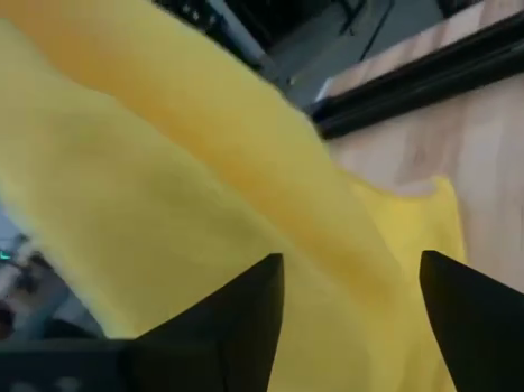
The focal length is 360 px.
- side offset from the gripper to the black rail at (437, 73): right: 12 centimeters
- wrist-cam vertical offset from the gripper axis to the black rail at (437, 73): up: 6 centimeters
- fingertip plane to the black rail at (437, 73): 31 centimeters
